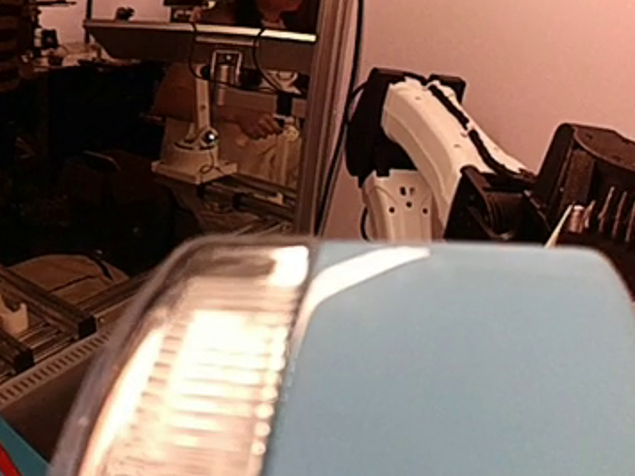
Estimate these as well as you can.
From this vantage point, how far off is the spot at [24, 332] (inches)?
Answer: 31.1 in
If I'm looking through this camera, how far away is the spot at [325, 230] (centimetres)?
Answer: 84.1 cm
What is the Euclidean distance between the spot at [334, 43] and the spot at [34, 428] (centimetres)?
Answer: 58.1 cm
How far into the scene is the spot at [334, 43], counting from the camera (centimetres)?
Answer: 74.4 cm
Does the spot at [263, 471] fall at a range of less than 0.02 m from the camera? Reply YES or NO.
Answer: NO
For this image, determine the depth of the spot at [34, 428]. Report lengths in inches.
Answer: 24.2 in
